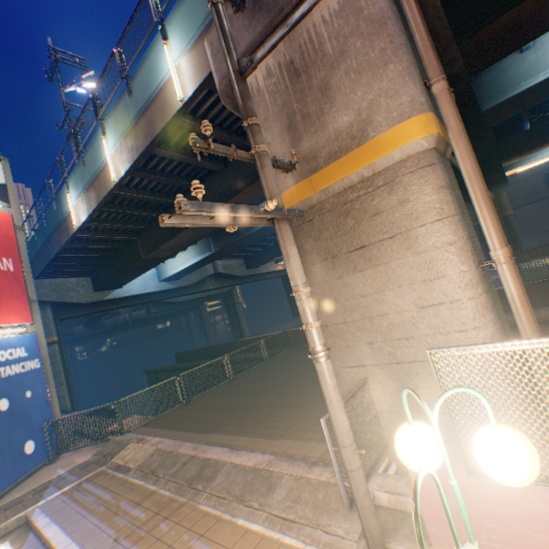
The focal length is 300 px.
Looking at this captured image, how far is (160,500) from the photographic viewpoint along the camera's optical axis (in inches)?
240

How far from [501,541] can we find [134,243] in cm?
1995

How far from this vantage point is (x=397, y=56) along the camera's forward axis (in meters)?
4.27

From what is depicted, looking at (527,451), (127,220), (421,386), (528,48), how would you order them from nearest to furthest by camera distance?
(527,451) → (421,386) → (528,48) → (127,220)

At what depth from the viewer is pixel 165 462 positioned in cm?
745

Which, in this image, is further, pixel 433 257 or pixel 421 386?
pixel 421 386

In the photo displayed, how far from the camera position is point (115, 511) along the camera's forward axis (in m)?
6.20

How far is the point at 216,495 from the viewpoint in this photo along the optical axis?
18.3 feet

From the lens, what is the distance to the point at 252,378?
13126 mm

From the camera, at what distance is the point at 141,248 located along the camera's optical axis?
1841 cm

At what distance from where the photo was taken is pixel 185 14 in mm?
8086

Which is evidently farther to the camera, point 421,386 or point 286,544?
point 421,386

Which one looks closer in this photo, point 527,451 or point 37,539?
point 527,451

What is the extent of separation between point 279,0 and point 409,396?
7.16 meters

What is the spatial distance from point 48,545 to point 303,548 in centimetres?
550

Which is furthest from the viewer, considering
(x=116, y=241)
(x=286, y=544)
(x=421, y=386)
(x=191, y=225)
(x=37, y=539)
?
(x=116, y=241)

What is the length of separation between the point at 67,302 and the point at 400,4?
1013 inches

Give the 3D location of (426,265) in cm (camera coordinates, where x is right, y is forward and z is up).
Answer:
(224, 434, 14)

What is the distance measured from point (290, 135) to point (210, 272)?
2811cm

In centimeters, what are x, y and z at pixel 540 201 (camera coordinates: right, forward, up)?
(3102, 3385, 850)

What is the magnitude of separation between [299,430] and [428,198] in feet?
18.3

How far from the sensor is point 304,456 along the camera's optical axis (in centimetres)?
571

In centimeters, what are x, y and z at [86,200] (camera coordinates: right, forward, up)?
(-872, 1414, 349)
